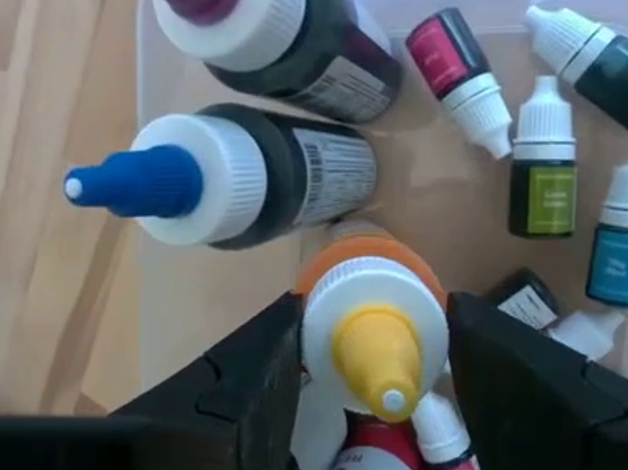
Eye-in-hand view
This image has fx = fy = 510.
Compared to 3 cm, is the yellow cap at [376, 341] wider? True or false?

False

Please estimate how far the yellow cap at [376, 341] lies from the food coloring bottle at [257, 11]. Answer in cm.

Approximately 6.4 cm

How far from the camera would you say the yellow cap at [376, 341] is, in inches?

Approximately 3.2 in

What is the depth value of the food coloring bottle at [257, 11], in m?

Approximately 0.095 m

